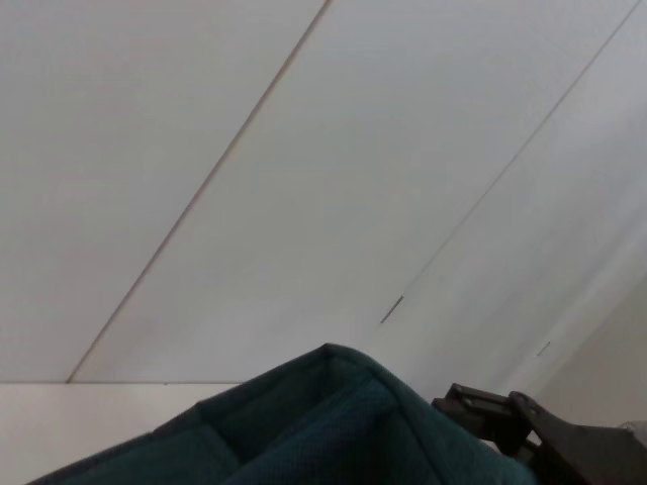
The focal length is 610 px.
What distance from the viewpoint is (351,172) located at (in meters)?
0.525

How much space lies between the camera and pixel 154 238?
0.436m

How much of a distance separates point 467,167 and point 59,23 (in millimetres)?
437

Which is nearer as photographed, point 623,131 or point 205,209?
point 205,209

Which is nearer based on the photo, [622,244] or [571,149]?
[571,149]

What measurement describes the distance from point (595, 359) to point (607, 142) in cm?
98.8

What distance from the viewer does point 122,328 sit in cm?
47.6

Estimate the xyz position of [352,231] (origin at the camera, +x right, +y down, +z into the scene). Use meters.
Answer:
(0.033, -0.013, 0.585)

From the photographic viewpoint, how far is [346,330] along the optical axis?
27.99 inches

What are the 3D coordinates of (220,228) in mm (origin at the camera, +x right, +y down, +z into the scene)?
(-74, -13, 471)

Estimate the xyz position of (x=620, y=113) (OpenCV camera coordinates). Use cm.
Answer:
(38.6, -16.8, 79.4)

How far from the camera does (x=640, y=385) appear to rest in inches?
62.93

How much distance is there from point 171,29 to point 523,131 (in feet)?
1.440

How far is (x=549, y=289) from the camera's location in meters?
1.097

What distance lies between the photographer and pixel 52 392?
1.513 feet

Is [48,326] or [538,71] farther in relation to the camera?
[538,71]

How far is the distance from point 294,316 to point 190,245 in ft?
0.622

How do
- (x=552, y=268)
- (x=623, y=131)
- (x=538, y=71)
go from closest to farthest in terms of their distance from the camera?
(x=538, y=71)
(x=623, y=131)
(x=552, y=268)

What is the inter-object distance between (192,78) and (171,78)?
14 mm

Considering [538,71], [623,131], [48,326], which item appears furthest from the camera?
[623,131]

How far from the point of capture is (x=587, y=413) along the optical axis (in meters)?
1.642

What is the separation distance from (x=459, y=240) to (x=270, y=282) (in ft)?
0.927

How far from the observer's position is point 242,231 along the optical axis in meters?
0.488
